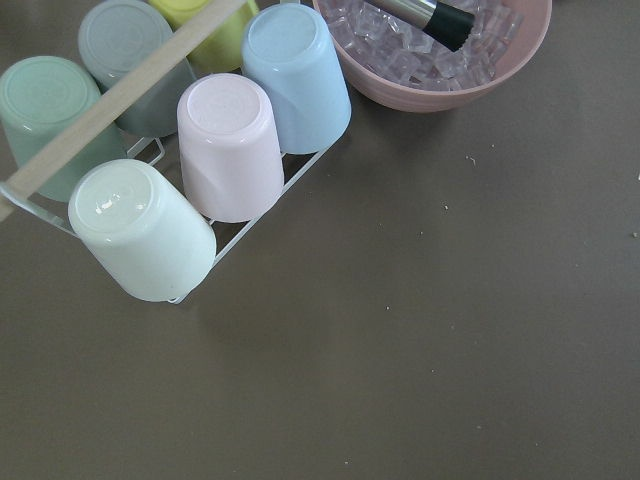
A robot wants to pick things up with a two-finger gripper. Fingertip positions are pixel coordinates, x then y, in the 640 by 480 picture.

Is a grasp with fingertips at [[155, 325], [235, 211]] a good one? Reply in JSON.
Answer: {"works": false, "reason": "misses"}

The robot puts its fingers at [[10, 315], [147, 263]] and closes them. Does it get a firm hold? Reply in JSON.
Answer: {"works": false, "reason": "finger_hits_object"}

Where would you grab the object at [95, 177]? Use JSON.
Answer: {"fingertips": [[100, 286], [189, 177]]}

